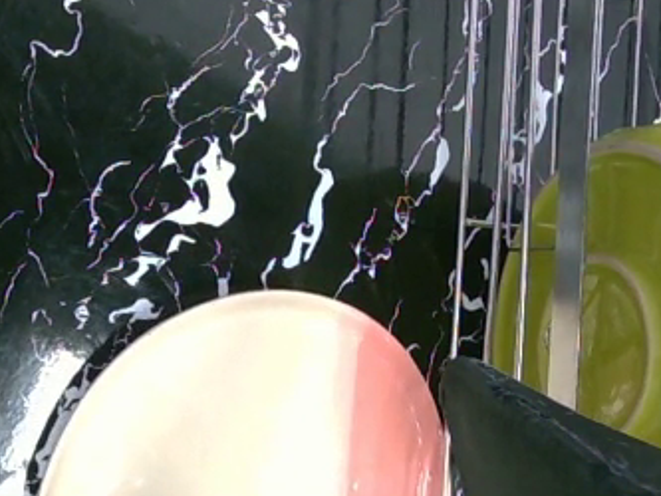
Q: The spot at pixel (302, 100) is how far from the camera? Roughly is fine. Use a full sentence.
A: The spot at pixel (302, 100) has a depth from the camera of 0.37 m.
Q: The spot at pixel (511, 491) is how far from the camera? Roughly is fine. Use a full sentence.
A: The spot at pixel (511, 491) has a depth from the camera of 0.12 m.
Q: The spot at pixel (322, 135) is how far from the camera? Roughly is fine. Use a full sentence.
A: The spot at pixel (322, 135) has a depth from the camera of 0.38 m.
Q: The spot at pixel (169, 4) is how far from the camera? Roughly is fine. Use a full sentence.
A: The spot at pixel (169, 4) has a depth from the camera of 0.34 m.
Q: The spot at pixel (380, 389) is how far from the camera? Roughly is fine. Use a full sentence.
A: The spot at pixel (380, 389) has a depth from the camera of 0.38 m.
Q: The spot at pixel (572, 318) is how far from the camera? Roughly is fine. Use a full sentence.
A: The spot at pixel (572, 318) has a depth from the camera of 0.31 m.
